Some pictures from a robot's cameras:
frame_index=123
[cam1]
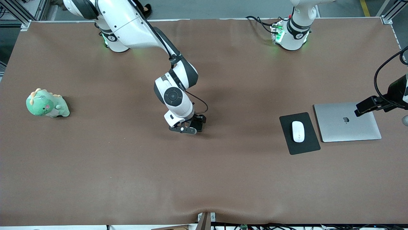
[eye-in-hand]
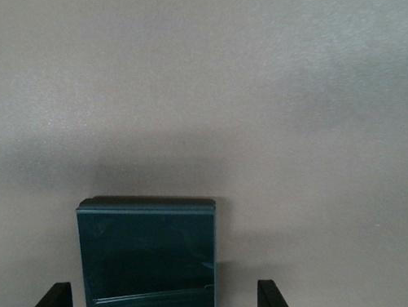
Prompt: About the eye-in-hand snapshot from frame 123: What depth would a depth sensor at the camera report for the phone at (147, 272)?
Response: About 16.0 centimeters

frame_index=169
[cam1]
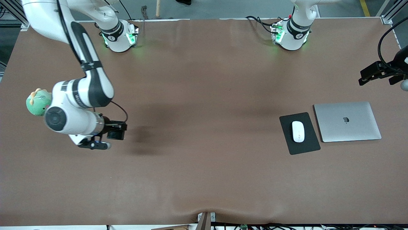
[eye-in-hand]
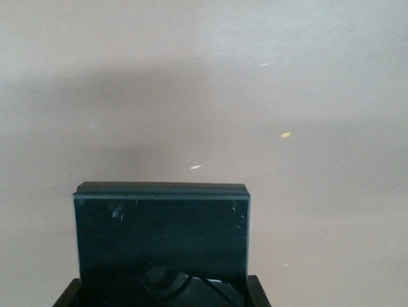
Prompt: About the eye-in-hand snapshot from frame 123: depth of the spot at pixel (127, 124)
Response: About 16.6 centimeters

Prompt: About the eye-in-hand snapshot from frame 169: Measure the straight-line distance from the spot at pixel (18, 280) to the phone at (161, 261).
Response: About 29.4 centimeters

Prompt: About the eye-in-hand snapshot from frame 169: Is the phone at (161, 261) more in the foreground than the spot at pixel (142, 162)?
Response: Yes

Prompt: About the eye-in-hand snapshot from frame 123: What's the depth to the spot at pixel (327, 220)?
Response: About 16.7 centimeters

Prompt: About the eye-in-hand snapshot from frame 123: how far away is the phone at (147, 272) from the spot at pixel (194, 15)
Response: About 13.2 centimeters

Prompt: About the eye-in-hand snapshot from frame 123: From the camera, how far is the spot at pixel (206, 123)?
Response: About 16.4 centimeters

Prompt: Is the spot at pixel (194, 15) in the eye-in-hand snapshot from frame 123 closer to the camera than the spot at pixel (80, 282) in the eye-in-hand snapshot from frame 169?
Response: No

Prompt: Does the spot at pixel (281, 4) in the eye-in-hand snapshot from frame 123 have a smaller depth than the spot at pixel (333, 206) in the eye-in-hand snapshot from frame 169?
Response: Yes

